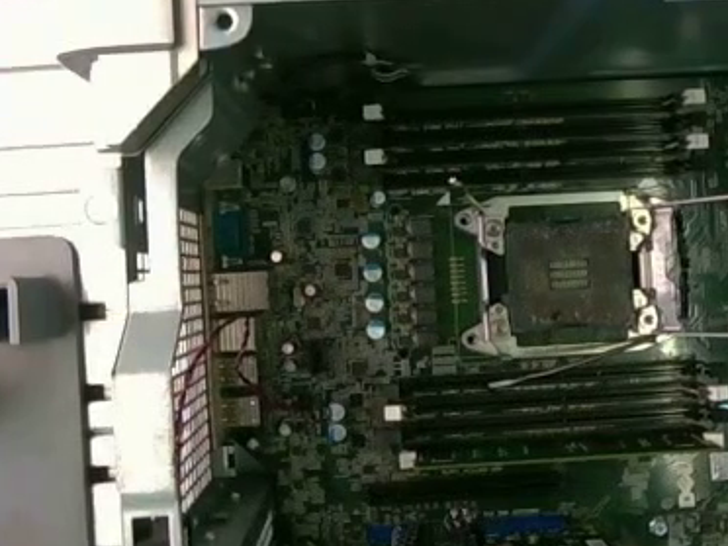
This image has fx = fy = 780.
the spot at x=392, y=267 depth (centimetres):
36.2
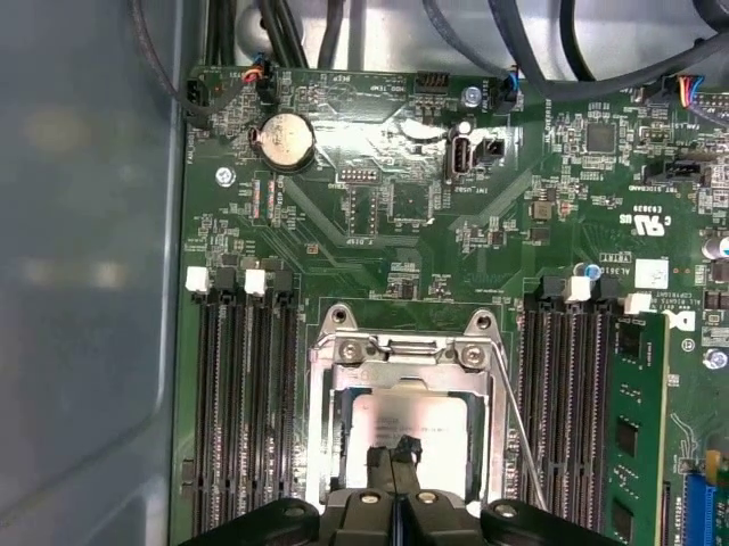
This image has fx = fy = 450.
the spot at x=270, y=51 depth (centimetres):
19.1
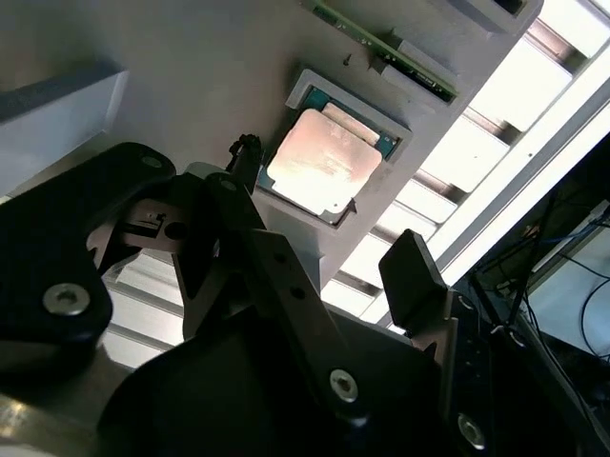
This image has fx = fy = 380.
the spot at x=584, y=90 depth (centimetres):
17.7
